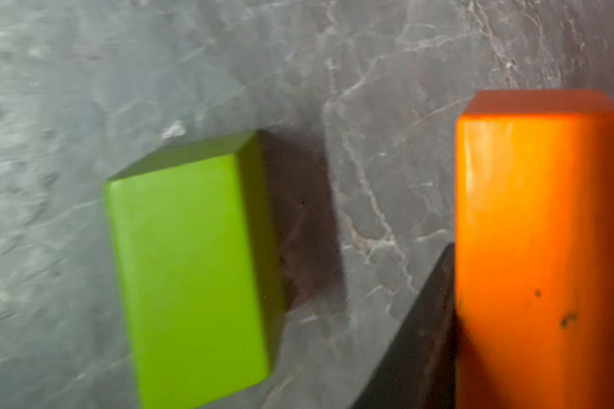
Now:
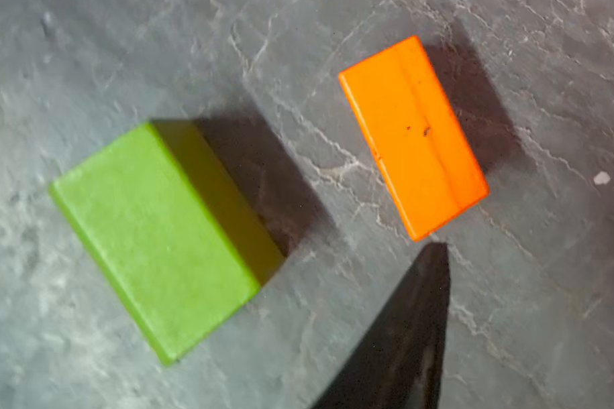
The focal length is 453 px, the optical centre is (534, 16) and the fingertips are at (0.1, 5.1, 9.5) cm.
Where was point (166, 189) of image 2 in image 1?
[223, 237]
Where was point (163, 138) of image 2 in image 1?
[240, 179]
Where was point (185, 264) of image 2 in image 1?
[207, 319]
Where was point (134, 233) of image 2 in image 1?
[172, 268]
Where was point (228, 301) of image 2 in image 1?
[240, 380]
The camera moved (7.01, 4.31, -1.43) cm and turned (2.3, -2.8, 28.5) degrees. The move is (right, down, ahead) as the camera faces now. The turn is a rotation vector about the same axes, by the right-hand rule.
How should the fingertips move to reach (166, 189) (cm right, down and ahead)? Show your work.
Match in image 1: (223, 237)
Lens distortion: small
Without the rotation = (223, 237) rotated by (-2.3, 2.8, -28.5) degrees = (392, 371)
Parallax in x = 392 − 166 = 226 px
Pixels from centre = 392 − 534 = -142 px
Depth = (focal length × move right − pixels from centre × move ahead) ÷ parallax = (453 × 7.01 − (-142) × (-1.43)) ÷ 226 = (3175.53 − 203.06) ÷ 226 = 2972.47 ÷ 226 = 13.2 cm
Right of the camera ≈ -10.8 cm
Down from the camera ≈ 4.7 cm
Offset = (right, down, depth) − fingertips = (-10.8, 4.7, 13.2) − (0.1, 5.1, 9.5) = (-10.9, -0.4, 3.7) cm
Is that point where the fingertips would close? no
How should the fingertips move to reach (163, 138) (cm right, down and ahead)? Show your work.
Match in image 1: (240, 179)
Lens distortion: small
Without the rotation = (240, 179) rotated by (-2.3, 2.8, -28.5) degrees = (380, 310)
Parallax in x = 380 − 163 = 217 px
Pixels from centre = 380 − 534 = -154 px
Depth = (focal length × move right − pixels from centre × move ahead) ÷ parallax = (453 × 7.01 − (-154) × (-1.43)) ÷ 217 = (3175.53 − 220.22) ÷ 217 = 2955.31 ÷ 217 = 13.6 cm
Right of the camera ≈ -11.2 cm
Down from the camera ≈ 3.4 cm
Offset = (right, down, depth) − fingertips = (-11.2, 3.4, 13.6) − (0.1, 5.1, 9.5) = (-11.3, -1.7, 4.1) cm
Is that point where the fingertips would close? no
